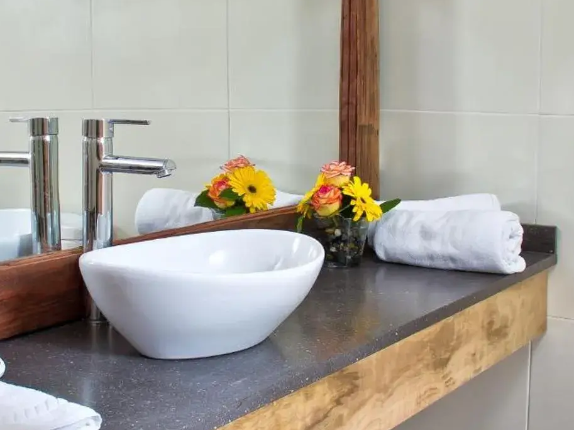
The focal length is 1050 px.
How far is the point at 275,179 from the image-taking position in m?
2.43

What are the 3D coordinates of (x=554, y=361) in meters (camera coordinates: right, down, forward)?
(0.66, 0.36, 2.63)

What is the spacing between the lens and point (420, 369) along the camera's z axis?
1989mm

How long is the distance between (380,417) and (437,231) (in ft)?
2.09

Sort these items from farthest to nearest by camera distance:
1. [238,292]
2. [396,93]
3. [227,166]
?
[396,93] > [227,166] > [238,292]

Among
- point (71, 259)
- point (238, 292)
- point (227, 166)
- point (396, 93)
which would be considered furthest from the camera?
point (396, 93)

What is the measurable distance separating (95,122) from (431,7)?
114 centimetres

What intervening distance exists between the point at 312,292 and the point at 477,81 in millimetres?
832

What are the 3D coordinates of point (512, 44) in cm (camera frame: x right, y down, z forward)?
(55, -42, 257)

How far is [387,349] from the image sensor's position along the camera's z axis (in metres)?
1.86

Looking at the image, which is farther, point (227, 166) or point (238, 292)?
point (227, 166)

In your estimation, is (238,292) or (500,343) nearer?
(238,292)

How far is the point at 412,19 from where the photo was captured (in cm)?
271

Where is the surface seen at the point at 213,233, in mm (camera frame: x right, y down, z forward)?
(-135, 33, 1930)

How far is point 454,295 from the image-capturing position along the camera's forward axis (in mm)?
2097

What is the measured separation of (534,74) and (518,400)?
823mm

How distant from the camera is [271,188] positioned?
7.80 feet

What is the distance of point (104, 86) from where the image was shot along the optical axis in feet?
6.18

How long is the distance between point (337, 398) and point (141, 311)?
374mm

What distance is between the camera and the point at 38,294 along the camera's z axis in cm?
175

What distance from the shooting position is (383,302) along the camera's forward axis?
6.65ft

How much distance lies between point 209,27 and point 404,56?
28.2 inches

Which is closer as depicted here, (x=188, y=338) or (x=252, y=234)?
(x=188, y=338)
